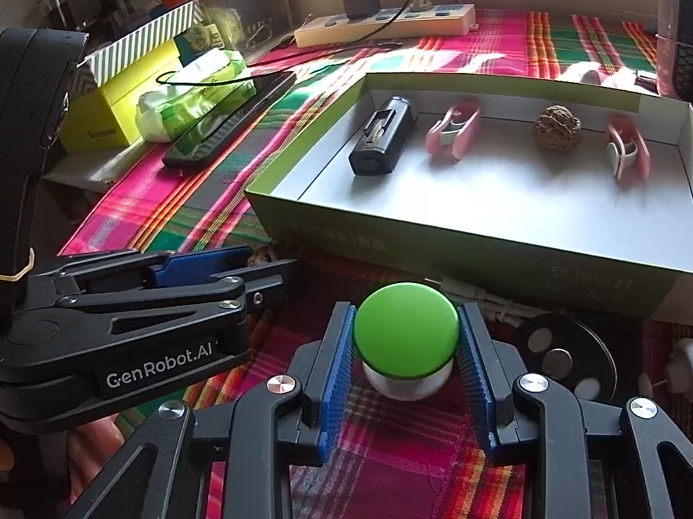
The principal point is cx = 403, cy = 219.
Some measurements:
In mm, what is the displacement from the camera's optical center to the green knob? Use the axes x right, y up, z forward. (2, -35, 108)
